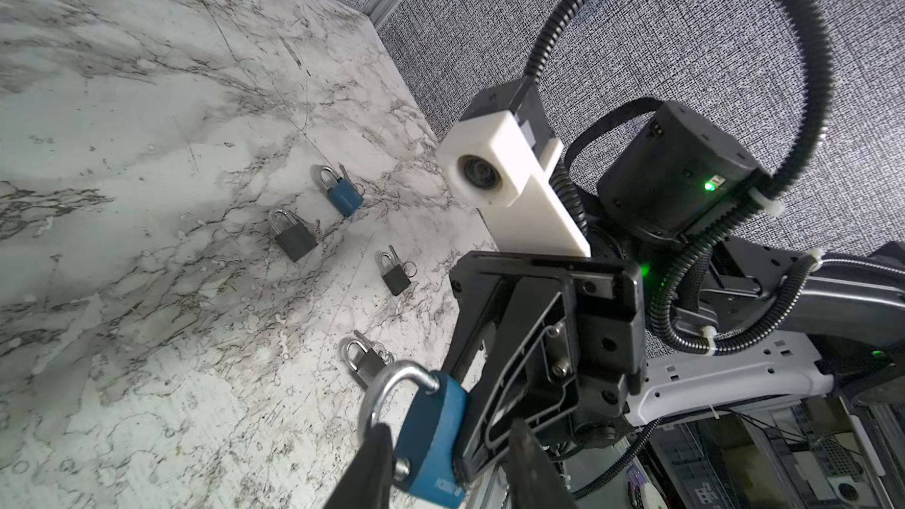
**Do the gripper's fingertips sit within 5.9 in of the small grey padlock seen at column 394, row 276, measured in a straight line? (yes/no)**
no

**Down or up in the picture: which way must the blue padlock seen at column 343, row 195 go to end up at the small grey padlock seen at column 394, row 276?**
down

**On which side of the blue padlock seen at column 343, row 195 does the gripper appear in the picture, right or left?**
right

